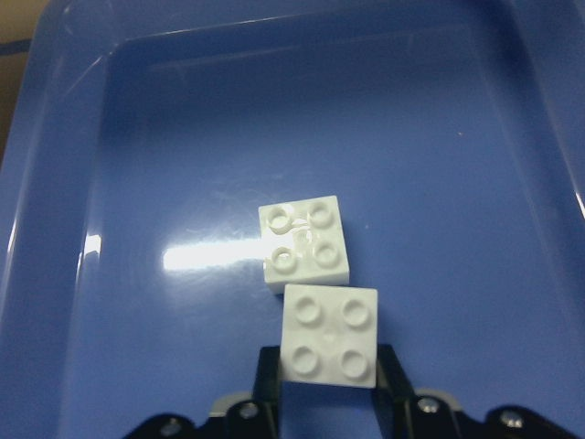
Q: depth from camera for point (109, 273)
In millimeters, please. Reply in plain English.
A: The distance between the lens and point (109, 273) is 189 millimeters.
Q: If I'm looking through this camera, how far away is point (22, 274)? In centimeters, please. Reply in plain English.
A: From the lens, point (22, 274) is about 16.7 centimeters away.
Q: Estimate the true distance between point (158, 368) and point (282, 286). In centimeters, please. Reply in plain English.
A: From point (158, 368) to point (282, 286) it is 6.1 centimeters.
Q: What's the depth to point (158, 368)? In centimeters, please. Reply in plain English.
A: In this image, the depth of point (158, 368) is roughly 17.1 centimeters.
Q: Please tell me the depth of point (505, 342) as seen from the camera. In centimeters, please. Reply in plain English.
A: Relative to the camera, point (505, 342) sits at a depth of 15.9 centimeters.
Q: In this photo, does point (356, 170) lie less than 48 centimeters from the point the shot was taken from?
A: Yes.
